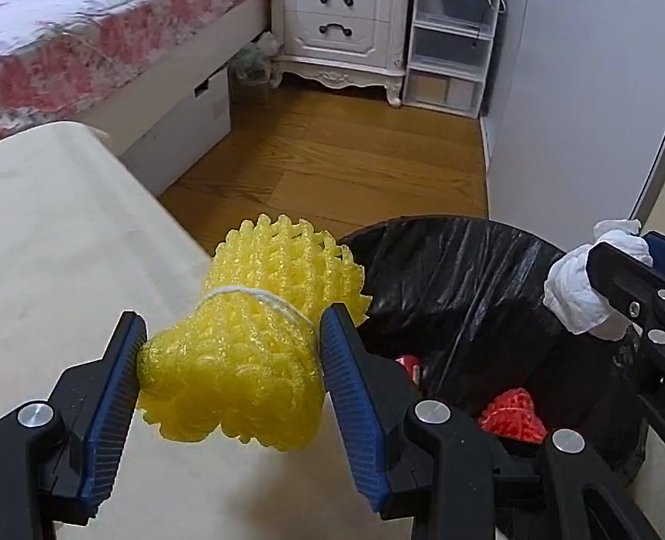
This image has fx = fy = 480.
[request] How far does the camera sit from pixel (96,62) (cm)?
[reply] Roughly 78.4 cm.
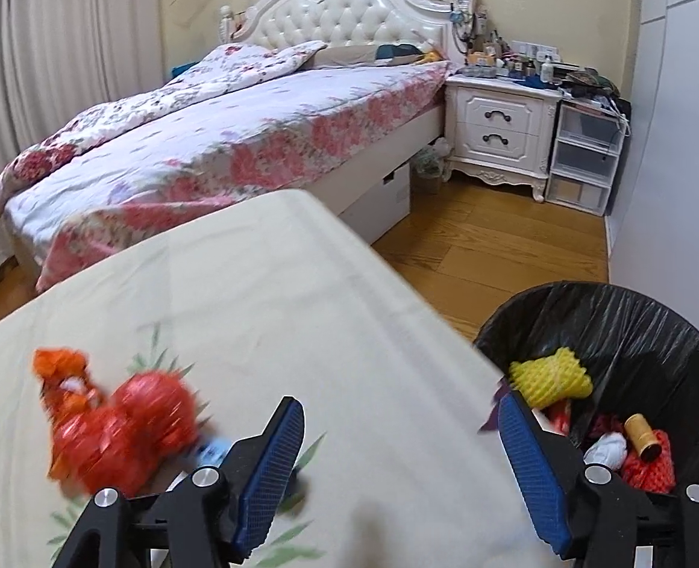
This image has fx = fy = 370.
[request] How far does the camera sit from pixel (656,268) (cm)?
[reply] Roughly 65.4 cm.
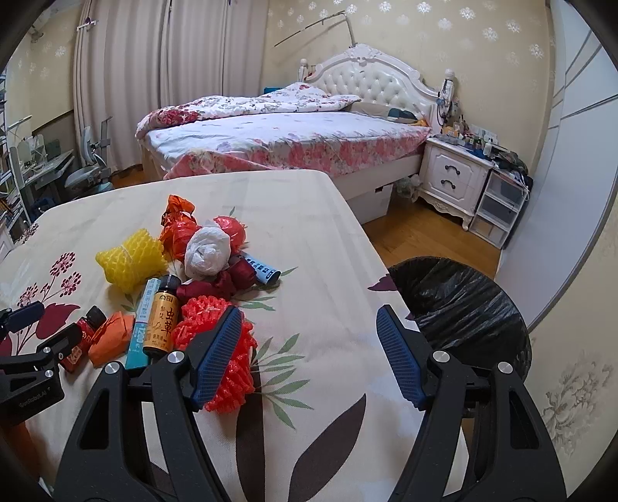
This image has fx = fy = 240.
[request] How far does the camera sit from pixel (277,356) (cm)?
[reply] Roughly 16.1 cm.
